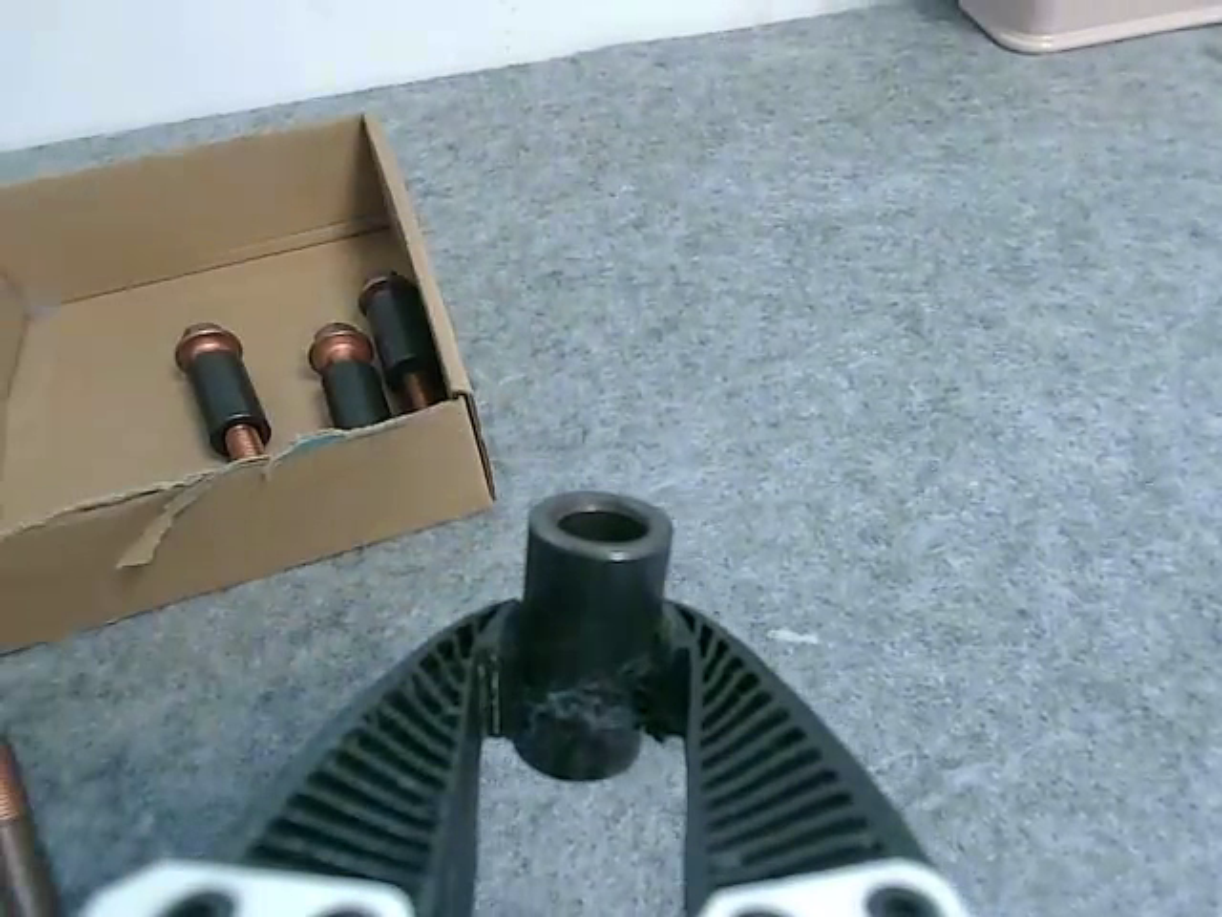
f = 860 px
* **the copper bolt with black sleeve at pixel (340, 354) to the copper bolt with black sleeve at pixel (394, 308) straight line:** 2.5 cm.
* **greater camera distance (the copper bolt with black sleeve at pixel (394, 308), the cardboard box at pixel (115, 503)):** The copper bolt with black sleeve.
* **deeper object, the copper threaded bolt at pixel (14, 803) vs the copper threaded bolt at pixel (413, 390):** The copper threaded bolt at pixel (413, 390).
